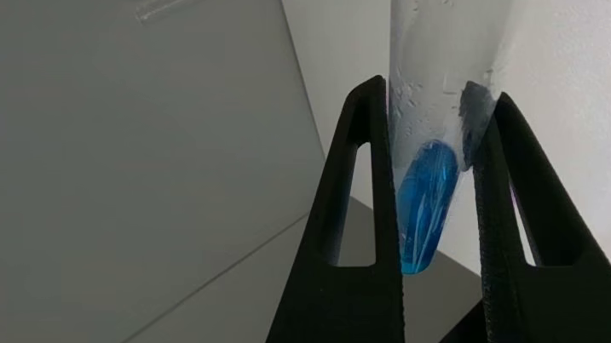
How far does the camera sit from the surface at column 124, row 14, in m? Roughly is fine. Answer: around 0.45 m
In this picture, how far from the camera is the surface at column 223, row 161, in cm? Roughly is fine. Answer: around 56 cm
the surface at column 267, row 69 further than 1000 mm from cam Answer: no
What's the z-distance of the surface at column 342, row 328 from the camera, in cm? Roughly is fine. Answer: around 8 cm
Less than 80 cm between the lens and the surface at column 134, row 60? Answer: yes
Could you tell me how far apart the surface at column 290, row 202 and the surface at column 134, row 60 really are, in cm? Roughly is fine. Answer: around 24 cm
